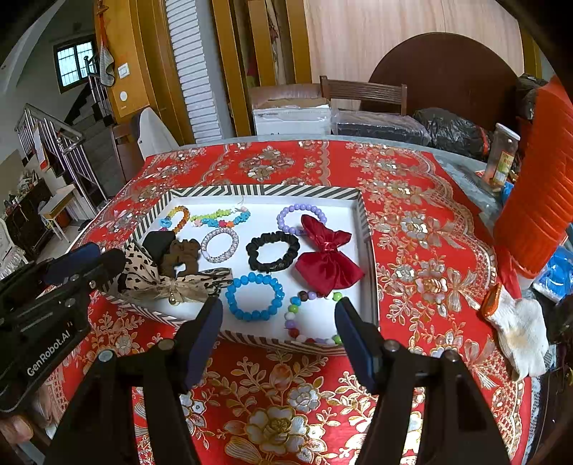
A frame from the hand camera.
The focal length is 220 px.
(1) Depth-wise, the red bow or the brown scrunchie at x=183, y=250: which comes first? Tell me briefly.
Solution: the red bow
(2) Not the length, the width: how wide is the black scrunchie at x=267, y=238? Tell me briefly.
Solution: Best guess: 6.4 cm.
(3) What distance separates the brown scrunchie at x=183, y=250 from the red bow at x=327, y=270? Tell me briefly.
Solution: Around 18.3 cm.
